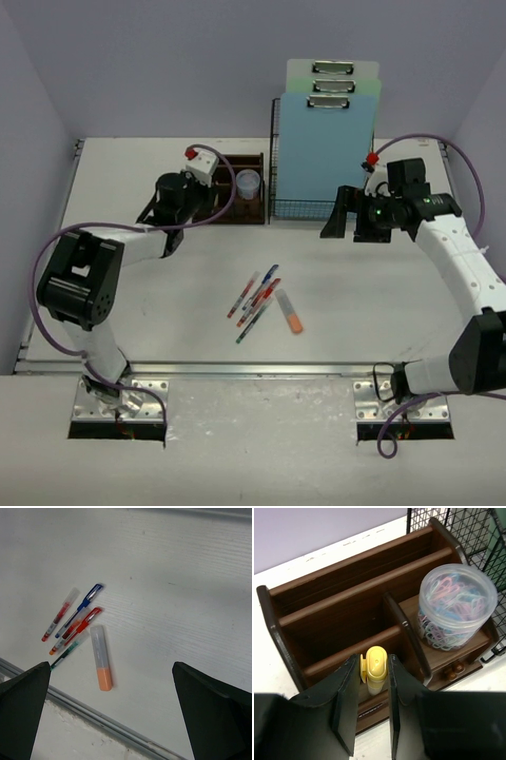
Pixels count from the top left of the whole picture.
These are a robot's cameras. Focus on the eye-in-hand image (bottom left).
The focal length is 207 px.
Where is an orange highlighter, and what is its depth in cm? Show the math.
Location: (101, 657)
Opposite edges: (96, 625), (107, 690)
Size in the image = √((107 − 96)² + (690 − 625)²) = 66 px
Real size ≈ 11.7 cm
Depth = focal length × real size ÷ size in the image = 207 × 11.7 ÷ 66 = 36.7 cm
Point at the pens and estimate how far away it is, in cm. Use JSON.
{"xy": [74, 621], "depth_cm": 37.9}
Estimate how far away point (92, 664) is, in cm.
38.9
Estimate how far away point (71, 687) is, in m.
0.431
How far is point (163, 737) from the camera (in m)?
0.354
